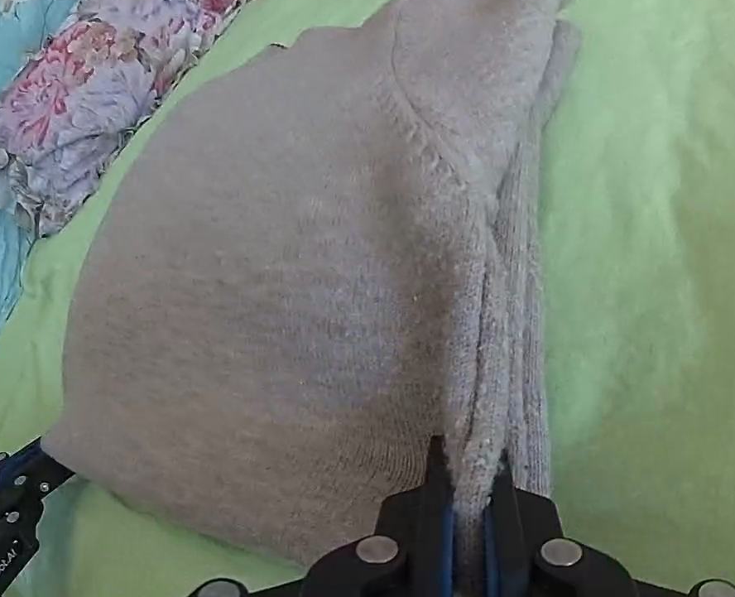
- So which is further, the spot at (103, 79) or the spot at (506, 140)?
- the spot at (103, 79)
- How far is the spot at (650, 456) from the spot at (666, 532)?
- 0.8 in
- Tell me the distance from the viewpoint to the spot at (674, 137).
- 6.6 in
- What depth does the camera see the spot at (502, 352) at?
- 4.5 in
